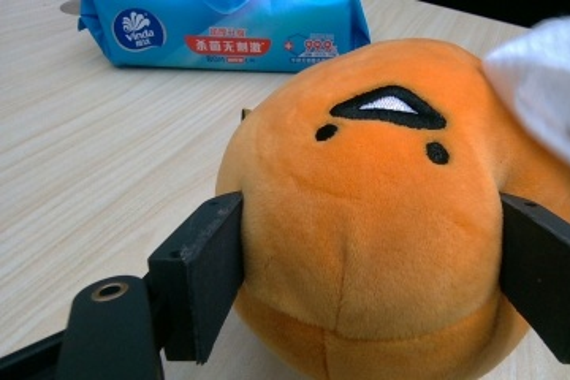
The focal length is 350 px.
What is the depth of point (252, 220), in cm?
8.2
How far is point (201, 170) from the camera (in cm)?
19.9
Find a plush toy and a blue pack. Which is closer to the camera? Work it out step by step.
Plush toy: pixel (376, 155), depth ≈ 7.7 cm
Blue pack: pixel (217, 35), depth ≈ 24.8 cm
Comparison: 7.7 < 24.8
Closer: plush toy
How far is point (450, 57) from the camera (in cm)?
9.6
